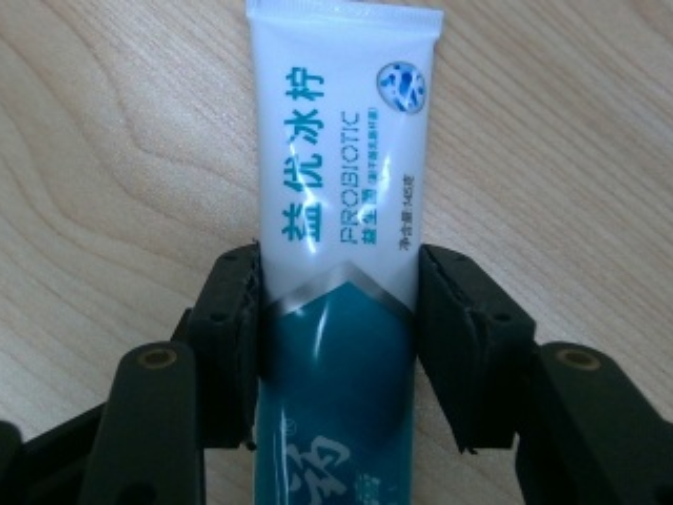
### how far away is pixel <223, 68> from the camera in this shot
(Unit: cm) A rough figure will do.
Roughly 11 cm.

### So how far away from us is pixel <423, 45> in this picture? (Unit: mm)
Roughly 89 mm.

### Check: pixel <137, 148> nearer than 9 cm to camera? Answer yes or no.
No.

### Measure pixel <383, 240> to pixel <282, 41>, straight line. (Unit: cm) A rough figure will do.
Roughly 4 cm.

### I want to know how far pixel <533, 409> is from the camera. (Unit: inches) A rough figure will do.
Roughly 3 in.

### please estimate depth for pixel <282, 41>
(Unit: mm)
Roughly 85 mm.

